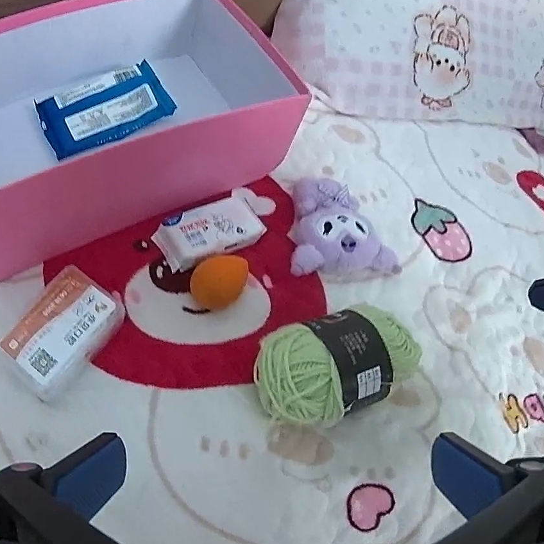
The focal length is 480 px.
Query: In the photo, is the pink box at <24, 206> further right or further left than the orange ball?
A) right
B) left
Result: B
Query: Judging by the photo, is the orange ball more to the left or more to the right than the blue wipes pack?
A) left
B) right
Result: B
Query: Which is it in the photo: is the blue wipes pack up or down from the pink box at <24, 206>?
A) up
B) down
Result: A
Query: Should the blue wipes pack go down or up in the frame in order to reach the orange ball?
A) down
B) up
Result: A
